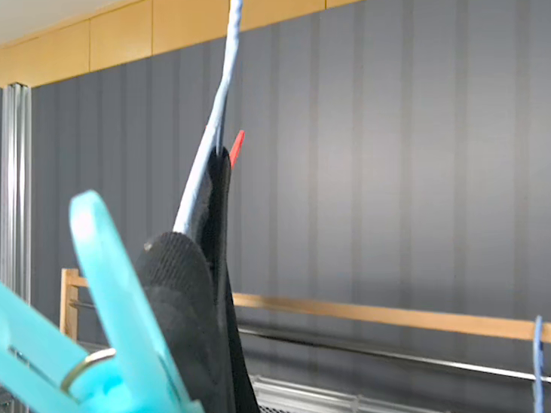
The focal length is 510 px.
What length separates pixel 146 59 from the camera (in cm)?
83.5

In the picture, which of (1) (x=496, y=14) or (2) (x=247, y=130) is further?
(2) (x=247, y=130)

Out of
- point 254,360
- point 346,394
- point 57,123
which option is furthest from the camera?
point 57,123

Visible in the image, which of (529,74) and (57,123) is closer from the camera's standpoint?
(529,74)

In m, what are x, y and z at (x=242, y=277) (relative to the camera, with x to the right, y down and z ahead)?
(-0.055, 0.099, 0.746)

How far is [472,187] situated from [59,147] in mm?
686

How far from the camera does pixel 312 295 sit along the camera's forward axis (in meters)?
0.705

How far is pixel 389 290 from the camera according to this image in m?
0.669

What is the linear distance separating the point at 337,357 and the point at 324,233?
0.154 meters

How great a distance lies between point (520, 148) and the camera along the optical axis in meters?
0.626

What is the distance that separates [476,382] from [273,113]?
40.3 cm

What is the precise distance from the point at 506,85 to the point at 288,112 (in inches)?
10.02

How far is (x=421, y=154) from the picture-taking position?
0.663m

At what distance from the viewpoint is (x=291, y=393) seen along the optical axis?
67.7 centimetres

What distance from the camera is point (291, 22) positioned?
2.417ft

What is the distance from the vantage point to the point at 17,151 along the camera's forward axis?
0.914 metres

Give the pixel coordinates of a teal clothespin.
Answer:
[96,390]

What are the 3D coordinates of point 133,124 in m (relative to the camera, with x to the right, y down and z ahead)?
(-0.246, -0.129, 0.839)
